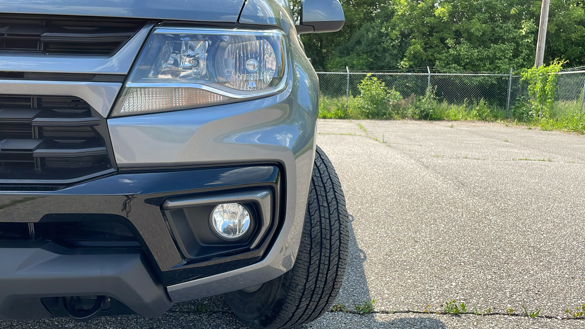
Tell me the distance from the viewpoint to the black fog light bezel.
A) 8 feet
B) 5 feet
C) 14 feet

B

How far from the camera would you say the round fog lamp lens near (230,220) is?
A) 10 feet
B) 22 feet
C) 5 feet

C

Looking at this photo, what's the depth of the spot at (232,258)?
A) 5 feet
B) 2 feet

A

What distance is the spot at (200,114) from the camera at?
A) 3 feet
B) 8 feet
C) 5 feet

C

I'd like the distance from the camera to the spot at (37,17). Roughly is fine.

5 feet

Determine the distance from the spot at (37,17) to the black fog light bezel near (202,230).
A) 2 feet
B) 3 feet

A

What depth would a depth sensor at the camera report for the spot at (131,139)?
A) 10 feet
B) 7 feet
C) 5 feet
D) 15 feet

C

